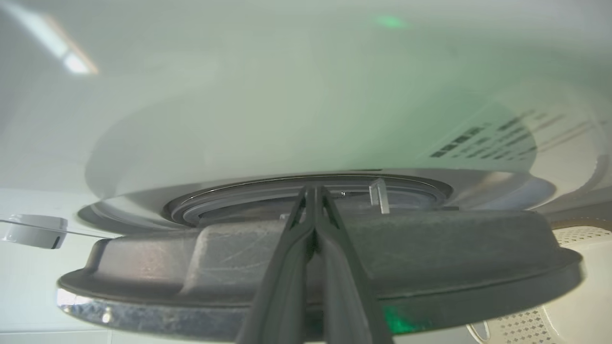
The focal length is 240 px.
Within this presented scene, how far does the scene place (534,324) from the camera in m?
0.371

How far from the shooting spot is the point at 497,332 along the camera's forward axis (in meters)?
0.371

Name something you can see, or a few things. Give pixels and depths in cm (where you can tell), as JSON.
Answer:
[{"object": "white washing machine", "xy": [239, 119]}, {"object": "washing machine door", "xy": [430, 248]}, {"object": "cream perforated basket", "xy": [526, 327], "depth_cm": 37.1}]
